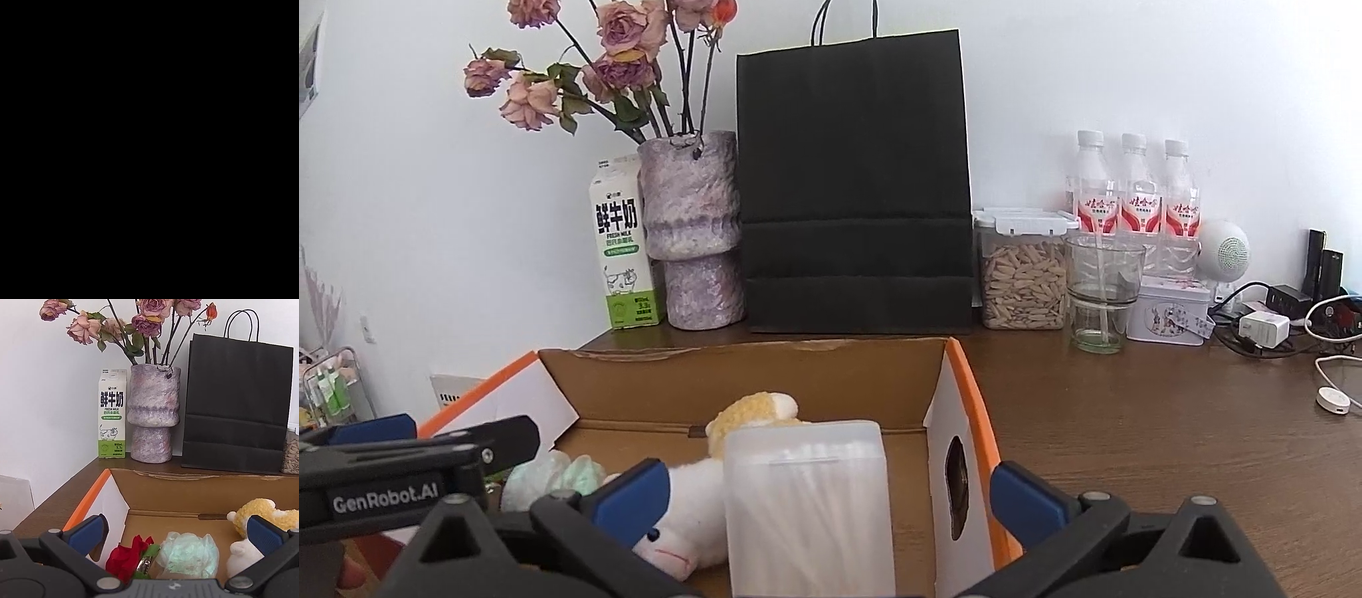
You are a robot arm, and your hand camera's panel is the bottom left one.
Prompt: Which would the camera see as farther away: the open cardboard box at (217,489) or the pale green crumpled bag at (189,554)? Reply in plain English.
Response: It's the open cardboard box.

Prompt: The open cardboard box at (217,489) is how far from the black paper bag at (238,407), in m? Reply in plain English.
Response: Around 0.266 m, point to point.

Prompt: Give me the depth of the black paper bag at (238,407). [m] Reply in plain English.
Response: I'd estimate 0.495 m.

